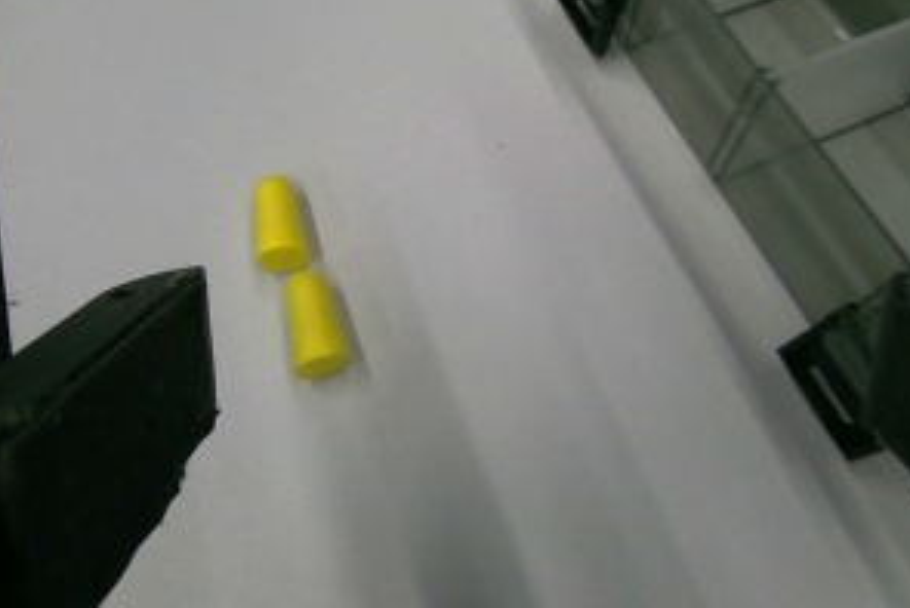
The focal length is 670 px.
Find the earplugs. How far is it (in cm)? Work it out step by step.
Position in the image: (279, 226)
Edges: (271, 176), (287, 273)
Apparent size = √((287 − 271)² + (273 − 176)²) = 98 px
Real size ≈ 2.5 cm
Distance from the camera = focal length × real size ÷ apparent size = 670 × 2.5 ÷ 98 = 17.1 cm
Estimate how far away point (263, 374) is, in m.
0.157
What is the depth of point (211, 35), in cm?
20.4
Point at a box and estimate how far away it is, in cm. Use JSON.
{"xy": [896, 54], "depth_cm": 15.2}
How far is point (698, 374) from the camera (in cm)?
15.3
